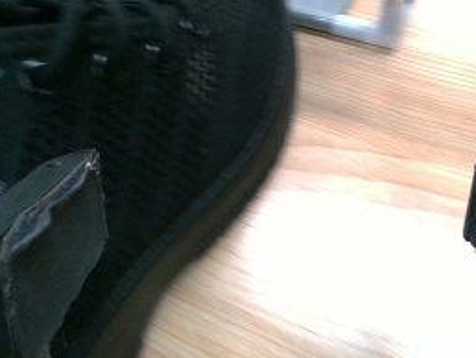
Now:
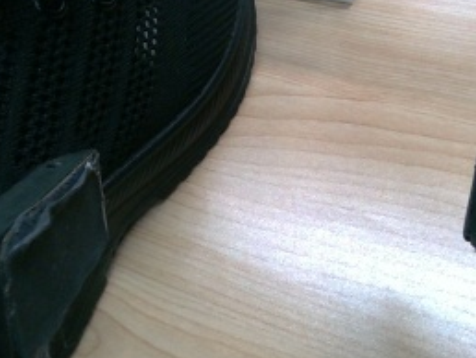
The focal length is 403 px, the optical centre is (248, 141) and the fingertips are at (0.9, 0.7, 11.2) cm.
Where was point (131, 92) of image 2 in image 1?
[183, 156]
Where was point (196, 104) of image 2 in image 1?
[240, 160]
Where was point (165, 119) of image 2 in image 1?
[212, 180]
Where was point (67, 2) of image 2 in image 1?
[132, 69]
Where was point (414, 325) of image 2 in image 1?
out of view
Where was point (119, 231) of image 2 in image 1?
[155, 289]
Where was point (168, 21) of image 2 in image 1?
[220, 77]
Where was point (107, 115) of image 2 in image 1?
[160, 182]
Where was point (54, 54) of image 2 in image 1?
[113, 124]
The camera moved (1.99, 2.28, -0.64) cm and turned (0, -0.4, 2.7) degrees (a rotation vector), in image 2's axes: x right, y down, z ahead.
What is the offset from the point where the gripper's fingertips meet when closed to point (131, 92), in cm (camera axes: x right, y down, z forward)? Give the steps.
Same point in image 1: (183, 156)
Lens distortion: small
With the camera's turn undone = (183, 156) rotated by (0, 0.4, -2.7) degrees = (187, 159)
Parallax in y = 159 - 92 = 67 px
Pixels from centre = 159 - 141 = 18 px
Depth = (focal length · move down - pixels from centre · move ahead) / parallax = (403 · 2.28 - 18 · (-0.64)) / 67 = (918.84 - (-11.52)) / 67 = 930.36 / 67 = 13.9 cm
Right of the camera = (x - centre x) · depth / focal length = (131 - 248) · 13.9 / 403 = -4.0 cm
Down from the camera = (y - centre y) · depth / focal length = (92 - 141) · 13.9 / 403 = -1.7 cm
From the fingertips = (right, down, depth) - fingertips = (-4.0, -1.7, 13.9) - (0.9, 0.7, 11.2) = (-4.9, -2.4, 2.7) cm
Between the fingers? no
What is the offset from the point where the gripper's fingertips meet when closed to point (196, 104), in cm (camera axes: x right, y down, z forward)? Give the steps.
Same point in image 1: (240, 160)
Lens distortion: small
With the camera's turn undone = (240, 160) rotated by (0, 0.4, -2.7) degrees = (244, 160)
Parallax in y = 160 - 104 = 56 px
Pixels from centre = 160 - 141 = 19 px
Depth = (focal length · move down - pixels from centre · move ahead) / parallax = (403 · 2.28 - 19 · (-0.64)) / 56 = (918.84 - (-12.16)) / 56 = 931 / 56 = 16.6 cm
Right of the camera = (x - centre x) · depth / focal length = (196 - 248) · 16.6 / 403 = -2.1 cm
Down from the camera = (y - centre y) · depth / focal length = (104 - 141) · 16.6 / 403 = -1.5 cm
From the fingertips = (right, down, depth) - fingertips = (-2.1, -1.5, 16.6) - (0.9, 0.7, 11.2) = (-3.0, -2.2, 5.4) cm
Between the fingers? no
